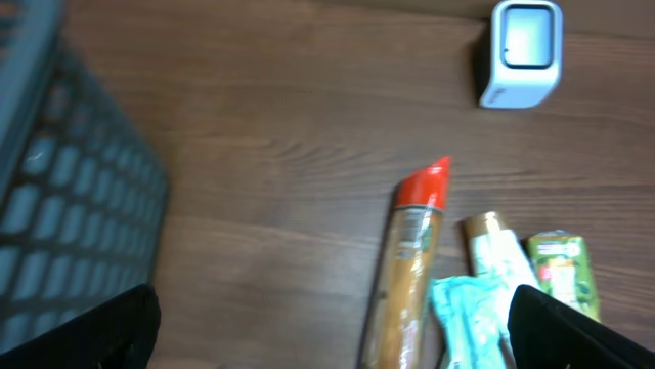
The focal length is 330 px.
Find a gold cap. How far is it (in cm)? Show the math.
Pixel: (485, 223)
Endpoints: (465, 228), (503, 219)
Span in pixels = sqrt((503 - 465)^2 + (228 - 219)^2) = 39 px
Physical span ≈ 4.5 cm
Depth = focal length * physical span / span in pixels = 330 * 4.5 / 39 = 38.1 cm
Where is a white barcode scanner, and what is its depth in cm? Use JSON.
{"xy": [517, 57], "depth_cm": 43.4}
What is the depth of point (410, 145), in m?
0.470
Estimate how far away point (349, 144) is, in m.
0.466
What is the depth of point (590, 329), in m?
0.067
